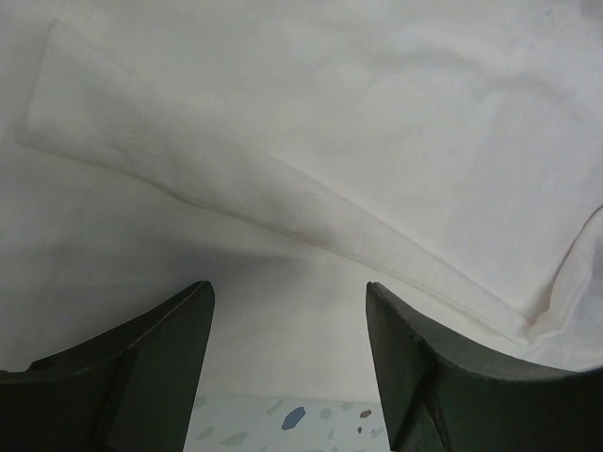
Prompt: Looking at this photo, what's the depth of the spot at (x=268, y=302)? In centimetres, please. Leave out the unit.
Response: 16.9

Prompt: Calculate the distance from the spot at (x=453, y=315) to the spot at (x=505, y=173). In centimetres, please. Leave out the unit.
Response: 10.2

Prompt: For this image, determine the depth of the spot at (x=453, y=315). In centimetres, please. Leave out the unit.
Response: 25.5

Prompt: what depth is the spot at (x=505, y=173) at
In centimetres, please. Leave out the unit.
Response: 24.0

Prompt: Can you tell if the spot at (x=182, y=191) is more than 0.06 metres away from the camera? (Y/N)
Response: Y

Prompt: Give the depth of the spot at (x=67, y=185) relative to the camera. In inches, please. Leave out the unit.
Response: 4.5

